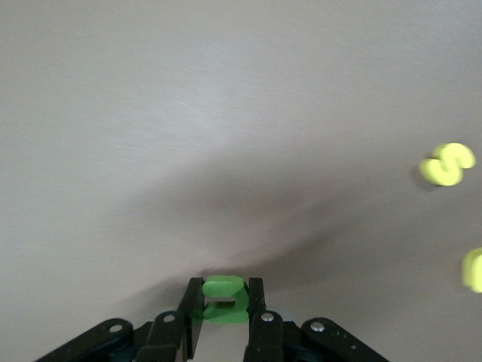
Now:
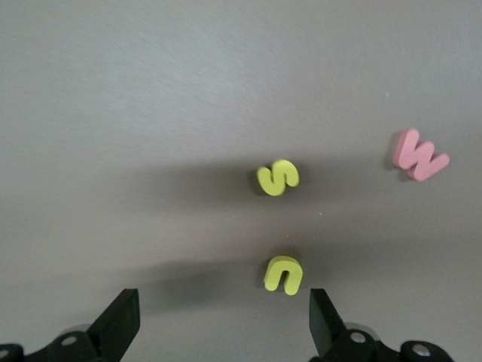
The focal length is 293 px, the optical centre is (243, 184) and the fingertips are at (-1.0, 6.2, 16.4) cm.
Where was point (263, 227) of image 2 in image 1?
[445, 223]
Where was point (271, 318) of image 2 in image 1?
out of view
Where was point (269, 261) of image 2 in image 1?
[463, 258]
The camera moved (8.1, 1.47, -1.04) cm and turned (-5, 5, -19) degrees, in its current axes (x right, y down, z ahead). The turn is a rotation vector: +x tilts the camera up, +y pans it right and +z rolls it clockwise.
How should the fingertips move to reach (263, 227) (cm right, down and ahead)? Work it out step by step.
Same point in image 1: (445, 223)
Lens distortion: small
Corrected for the turn = (445, 223) rotated by (5, -5, 19) degrees = (389, 252)
Parallax in x = 389 − 263 = 126 px
Pixels from centre = 389 − 243 = 146 px
Depth = (focal length × move right − pixels from centre × move ahead) / parallax = (293 × 8.1 − 146 × (-1.04)) / 126 = (2373.3 − (-151.84)) / 126 = 2525.14 / 126 = 20.0 cm
Right of the camera = (x − centre x) × depth / focal length = (263 − 243) × 20.0 / 293 = 1.4 cm
Down from the camera = (y − centre y) × depth / focal length = (227 − 184) × 20.0 / 293 = 2.9 cm
Offset = (right, down, depth) − fingertips = (1.4, 2.9, 20.0) − (-1.0, 6.2, 16.4) = (2.4, -3.3, 3.6) cm
Between the fingers? no
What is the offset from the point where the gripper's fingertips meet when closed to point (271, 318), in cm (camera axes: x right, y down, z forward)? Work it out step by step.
Same point in image 1: out of view, so can't triangulate
Depth ≈ 21.2 cm
Right of the camera = (x − centre x) × depth / focal length = (271 − 243) × 21.2 / 293 = 2.0 cm
Down from the camera = (y − centre y) × depth / focal length = (318 − 184) × 21.2 / 293 = 9.7 cm
Offset = (right, down, depth) − fingertips = (2.0, 9.7, 21.2) − (-1.0, 6.2, 16.4) = (3.0, 3.5, 4.8) cm
Between the fingers? no
